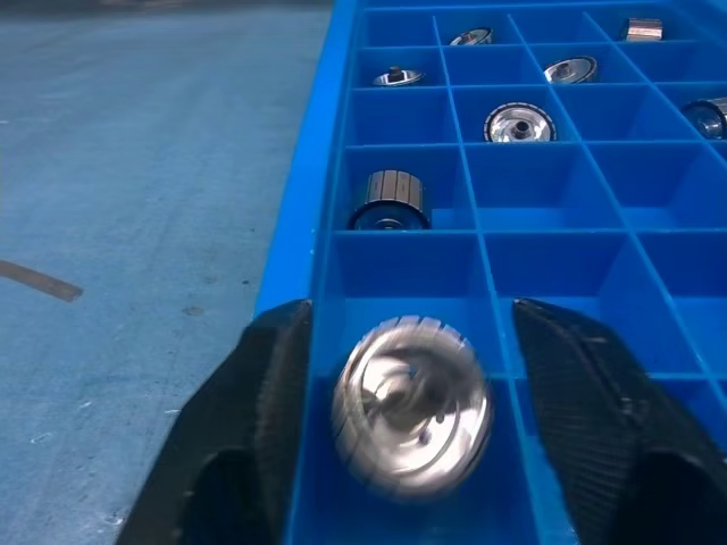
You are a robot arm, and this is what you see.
Prompt: Let me know whether the surface at <456, 193> is farther from the camera than 10 centimetres.
Response: Yes

Prompt: Tell me the distance from the viewpoint to the roller at <412, 407>. [centimetres] Just the number.
Response: 11.2

Prompt: What's the distance to the surface at <97, 102> from the camera position, in centimetres? Just the number.
Response: 34.8

